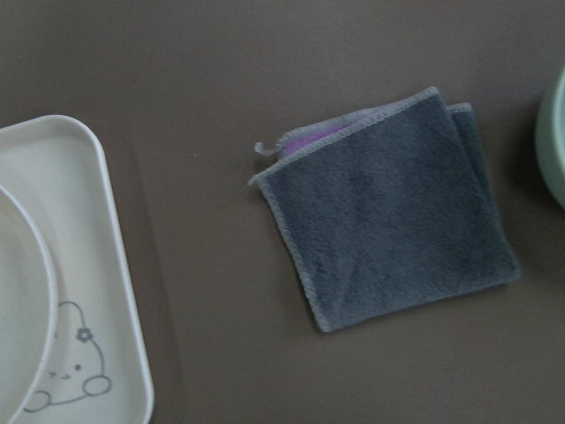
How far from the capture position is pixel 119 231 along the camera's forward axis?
266 mm

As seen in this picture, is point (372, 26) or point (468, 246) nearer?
point (468, 246)

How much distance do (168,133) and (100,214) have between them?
2.71 inches

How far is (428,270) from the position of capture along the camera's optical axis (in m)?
0.246

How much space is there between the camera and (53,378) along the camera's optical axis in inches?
10.25

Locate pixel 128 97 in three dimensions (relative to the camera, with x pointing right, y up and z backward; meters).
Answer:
(-0.105, 0.076, -0.276)

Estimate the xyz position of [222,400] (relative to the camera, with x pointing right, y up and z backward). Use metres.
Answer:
(-0.038, -0.117, -0.251)

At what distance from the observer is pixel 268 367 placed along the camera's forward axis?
0.820 ft

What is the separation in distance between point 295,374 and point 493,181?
16.8cm

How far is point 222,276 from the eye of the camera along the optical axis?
25.8 centimetres

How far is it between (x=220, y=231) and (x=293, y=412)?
118mm

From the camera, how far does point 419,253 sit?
0.248 metres

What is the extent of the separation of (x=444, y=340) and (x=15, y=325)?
10.52 inches

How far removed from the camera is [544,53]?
0.834 feet

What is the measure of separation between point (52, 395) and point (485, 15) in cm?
36.8

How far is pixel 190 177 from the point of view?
10.48 inches

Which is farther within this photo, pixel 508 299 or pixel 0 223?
pixel 0 223

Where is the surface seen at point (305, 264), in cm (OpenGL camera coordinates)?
(1.4, -3.3, -25.2)

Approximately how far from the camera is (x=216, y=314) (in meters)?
0.256

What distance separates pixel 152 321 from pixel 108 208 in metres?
0.078
